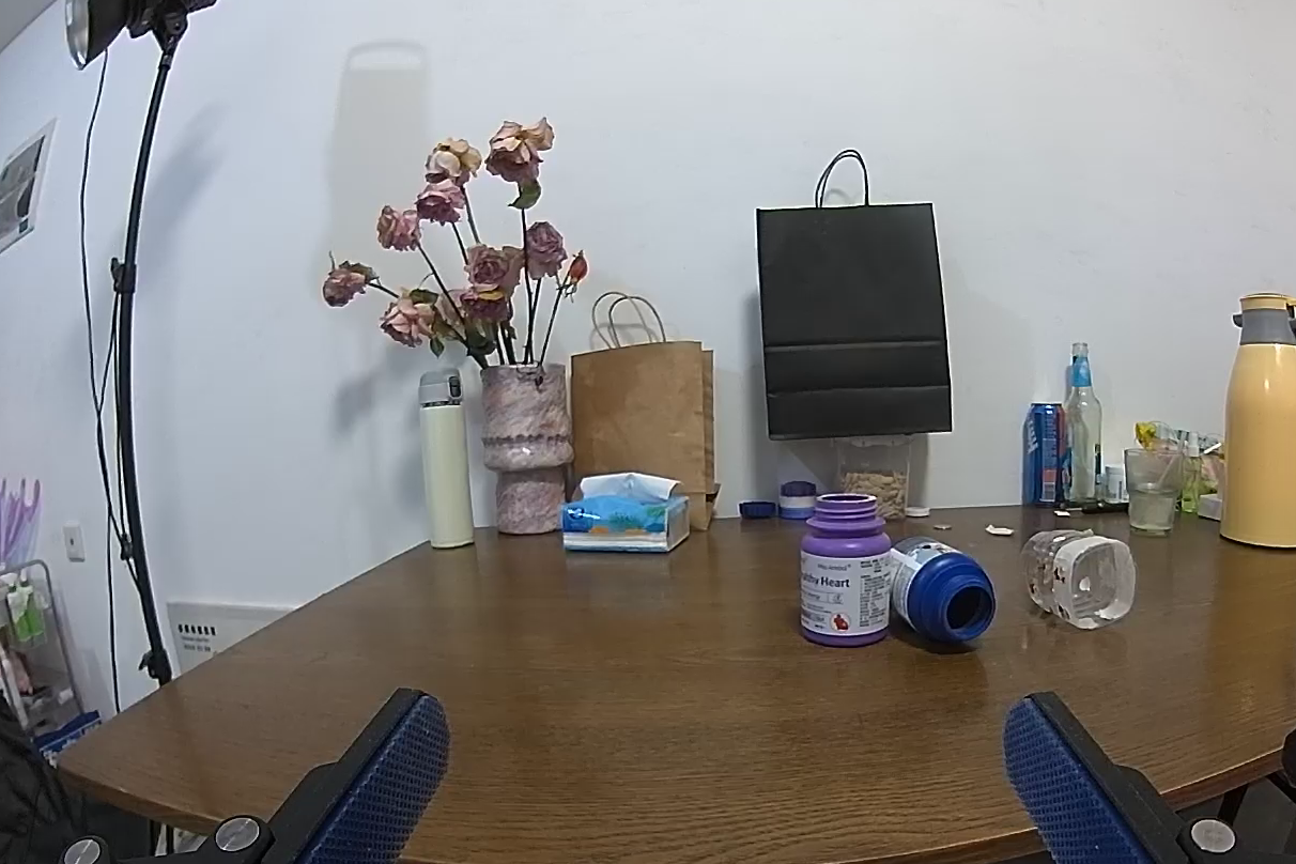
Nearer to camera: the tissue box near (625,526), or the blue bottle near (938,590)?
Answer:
the blue bottle
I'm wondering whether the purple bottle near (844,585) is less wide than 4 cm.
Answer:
no
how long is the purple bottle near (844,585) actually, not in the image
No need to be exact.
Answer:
approximately 11 cm
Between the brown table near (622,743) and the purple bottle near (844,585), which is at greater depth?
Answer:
the purple bottle
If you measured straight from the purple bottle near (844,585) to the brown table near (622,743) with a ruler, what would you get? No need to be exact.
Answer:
approximately 19 cm
